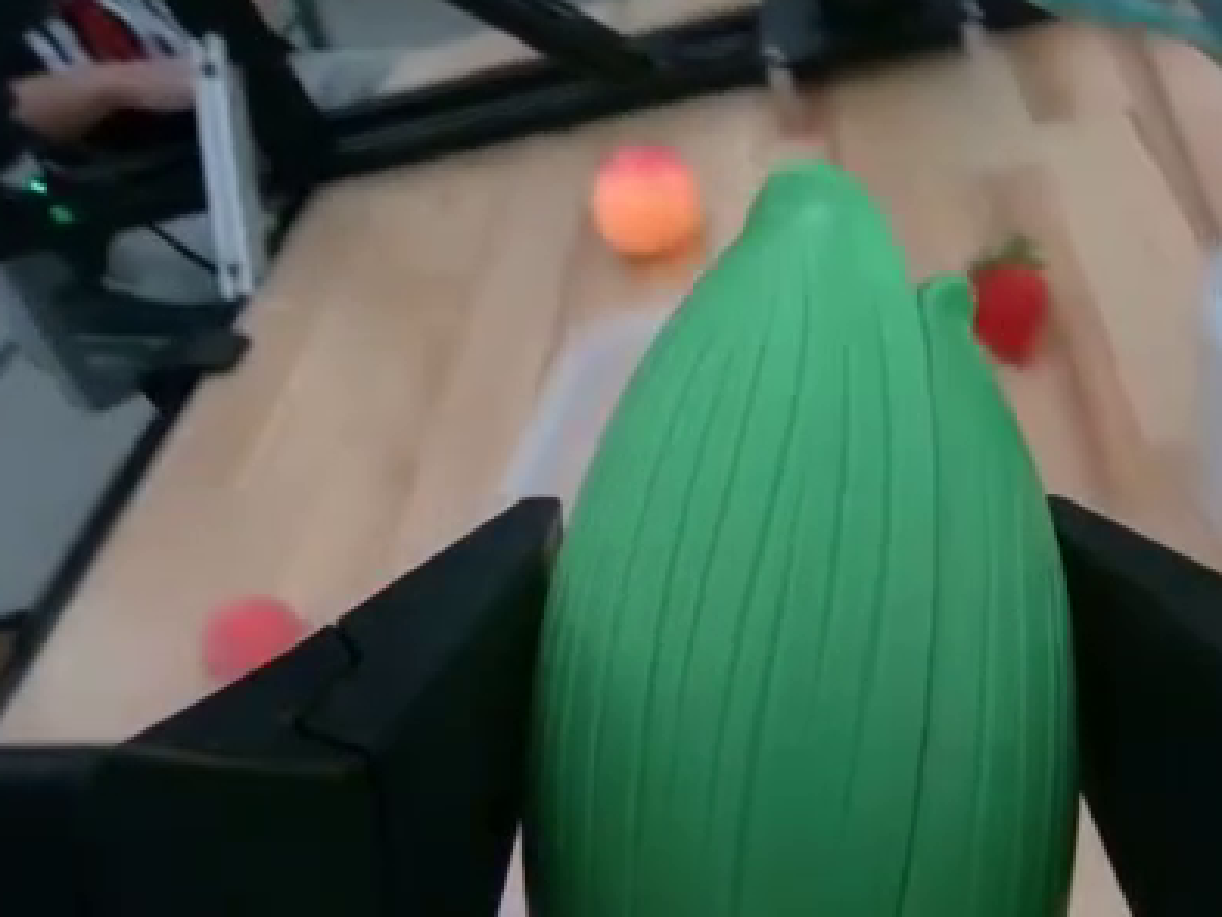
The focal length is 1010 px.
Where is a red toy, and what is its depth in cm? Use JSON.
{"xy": [1012, 293], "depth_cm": 36.5}
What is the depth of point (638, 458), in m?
0.083
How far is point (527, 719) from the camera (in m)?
0.090
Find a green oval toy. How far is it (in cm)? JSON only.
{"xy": [803, 763], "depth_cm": 7.1}
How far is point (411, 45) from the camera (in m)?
0.722
